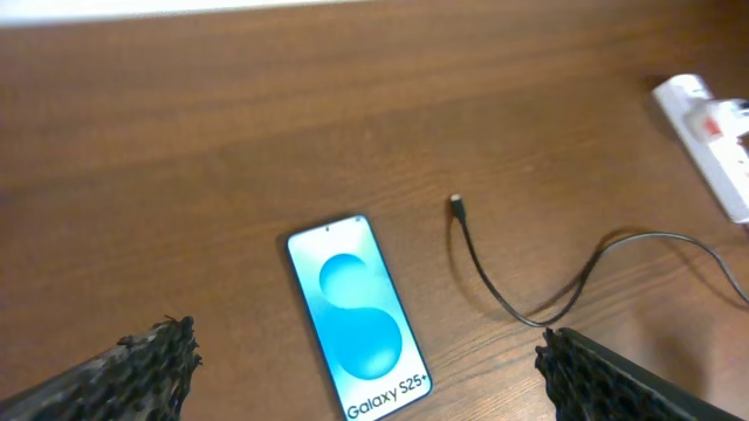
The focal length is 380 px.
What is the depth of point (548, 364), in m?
0.100
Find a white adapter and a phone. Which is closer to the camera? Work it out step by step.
White adapter: at (708, 121), depth ≈ 46.4 cm
Phone: at (378, 372), depth ≈ 29.7 cm
Comparison: 29.7 < 46.4
Closer to the camera: phone
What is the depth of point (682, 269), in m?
0.430
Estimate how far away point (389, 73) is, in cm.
41.0
